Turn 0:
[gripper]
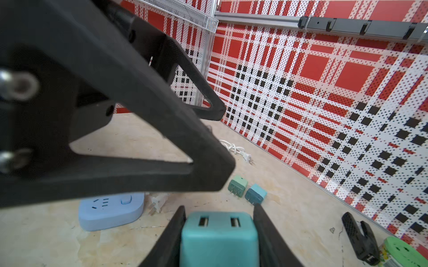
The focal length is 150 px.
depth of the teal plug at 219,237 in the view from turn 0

2.8 inches or so.

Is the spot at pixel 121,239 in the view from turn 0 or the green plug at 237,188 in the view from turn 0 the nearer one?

Should be the spot at pixel 121,239 in the view from turn 0.

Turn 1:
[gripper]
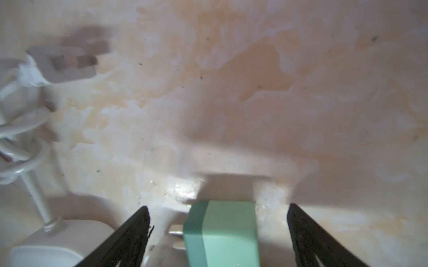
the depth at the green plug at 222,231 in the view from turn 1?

About 3.6 inches.

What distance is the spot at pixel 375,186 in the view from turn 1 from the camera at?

3.5 inches.

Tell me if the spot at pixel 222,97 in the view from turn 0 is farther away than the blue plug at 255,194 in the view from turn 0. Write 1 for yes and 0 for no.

1

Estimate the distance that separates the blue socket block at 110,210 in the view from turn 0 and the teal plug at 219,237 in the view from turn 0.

That's roughly 10.5 inches.

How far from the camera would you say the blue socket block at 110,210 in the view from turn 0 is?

9.9 inches.

